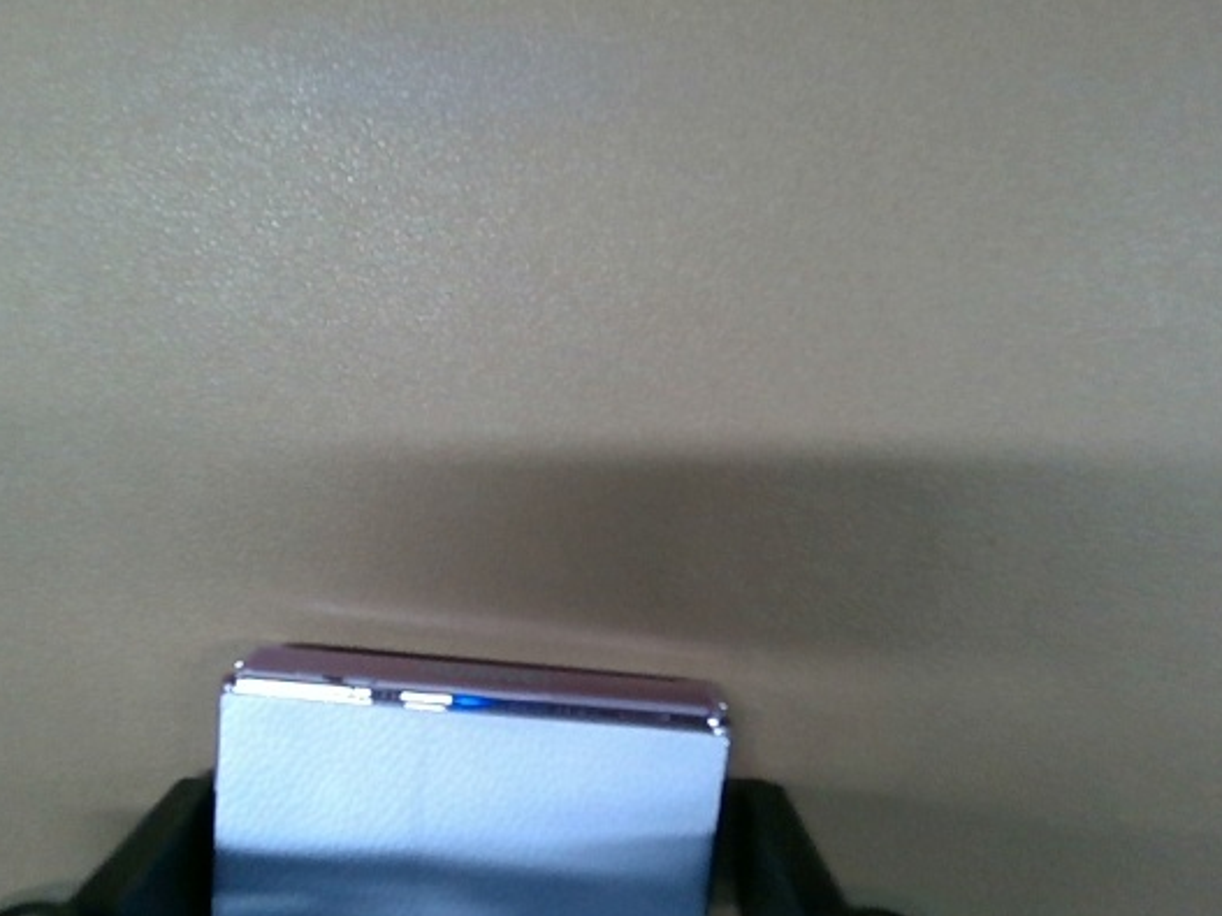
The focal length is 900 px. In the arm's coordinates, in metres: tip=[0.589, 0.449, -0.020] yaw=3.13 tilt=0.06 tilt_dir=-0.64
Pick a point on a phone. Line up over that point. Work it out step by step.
Phone: at (471, 849)
Going straight down, the gripper lands at: (491, 807)
Offset right in the picture ≈ 0.000 m
Offset up in the picture ≈ 0.006 m (measured in the arm's xy plane; from this camera angle, the point appears below the landing spot)
Picture right, in the arm's axes = (cos(yaw), sin(yaw)) = (cos(3.13), sin(3.13)) = (-1.000, 0.012)
Picture up, in the arm's axes = (-sin(yaw), cos(yaw)) = (-0.012, -1.000)
Move = offset right · picture right + offset up · picture up = 0.000 · (-1.000, 0.012) + 0.006 · (-0.012, -1.000) = (0.000, -0.006) m
New position = tip + move = (0.589, 0.449) + (0.000, -0.006) = (0.589, 0.443) m
Length of the move = √(0.000² + (-0.006)²) = 0.006 m
Lined up to begin with (within 0.02 m)? 0.006 < 0.02, so yes
